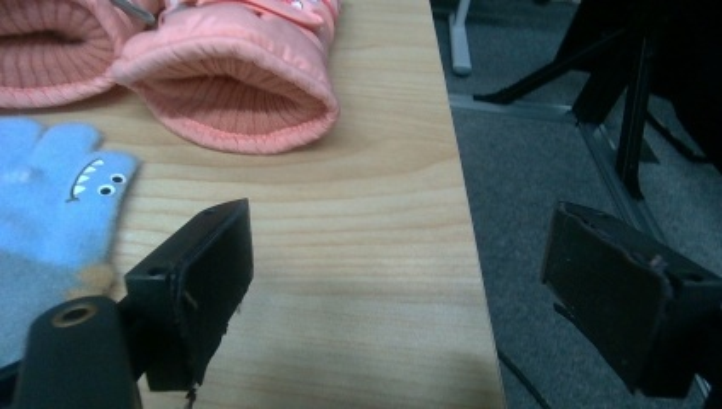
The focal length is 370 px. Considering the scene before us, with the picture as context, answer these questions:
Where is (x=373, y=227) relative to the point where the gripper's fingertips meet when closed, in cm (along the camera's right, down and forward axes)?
(-0.3, 0.0, 3.4)

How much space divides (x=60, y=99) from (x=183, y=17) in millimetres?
77

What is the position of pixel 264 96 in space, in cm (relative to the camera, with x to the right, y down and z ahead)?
(-4.1, -4.8, 16.2)

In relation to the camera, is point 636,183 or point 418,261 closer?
point 418,261

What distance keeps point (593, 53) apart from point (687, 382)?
4.334ft

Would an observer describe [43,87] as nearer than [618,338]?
No

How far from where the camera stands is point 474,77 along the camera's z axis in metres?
1.448

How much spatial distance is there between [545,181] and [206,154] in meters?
1.128

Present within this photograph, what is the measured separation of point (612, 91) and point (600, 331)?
143.2cm

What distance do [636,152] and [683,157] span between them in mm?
302

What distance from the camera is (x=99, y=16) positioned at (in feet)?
0.535

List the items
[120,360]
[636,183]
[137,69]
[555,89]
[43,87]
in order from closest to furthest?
[120,360] < [137,69] < [43,87] < [636,183] < [555,89]

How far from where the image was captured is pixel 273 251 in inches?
5.34

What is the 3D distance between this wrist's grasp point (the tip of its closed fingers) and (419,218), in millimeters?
41

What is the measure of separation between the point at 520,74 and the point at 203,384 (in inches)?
65.61

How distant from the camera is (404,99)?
205mm

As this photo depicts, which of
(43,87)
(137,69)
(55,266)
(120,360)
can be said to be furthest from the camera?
(43,87)

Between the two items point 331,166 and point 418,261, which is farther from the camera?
point 331,166

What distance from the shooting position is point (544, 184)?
1.092m

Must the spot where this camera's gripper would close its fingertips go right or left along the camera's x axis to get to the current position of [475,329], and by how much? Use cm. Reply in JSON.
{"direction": "right", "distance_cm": 3.0}

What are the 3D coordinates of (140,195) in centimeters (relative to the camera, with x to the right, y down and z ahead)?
(-8.8, -0.4, 14.8)

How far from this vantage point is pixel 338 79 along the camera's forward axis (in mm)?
214

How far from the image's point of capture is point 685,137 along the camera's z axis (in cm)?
124.9

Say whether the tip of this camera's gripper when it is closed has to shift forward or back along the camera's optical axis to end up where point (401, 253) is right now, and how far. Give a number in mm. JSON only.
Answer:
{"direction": "forward", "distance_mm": 27}

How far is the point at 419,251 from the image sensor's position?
140 millimetres

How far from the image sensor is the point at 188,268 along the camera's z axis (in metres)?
0.064

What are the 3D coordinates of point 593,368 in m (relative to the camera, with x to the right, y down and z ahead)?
(0.484, 0.338, 0.758)
